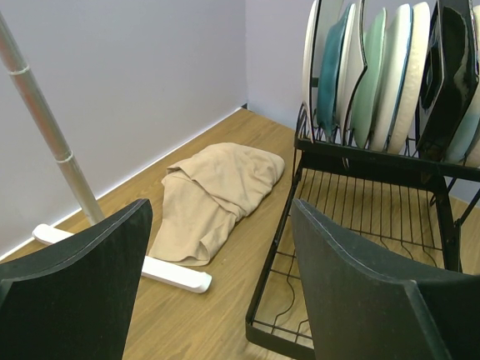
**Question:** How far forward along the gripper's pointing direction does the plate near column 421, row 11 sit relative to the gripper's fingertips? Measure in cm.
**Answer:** Roughly 30.2 cm.

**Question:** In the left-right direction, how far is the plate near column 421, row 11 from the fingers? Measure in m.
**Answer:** Right by 0.227 m.

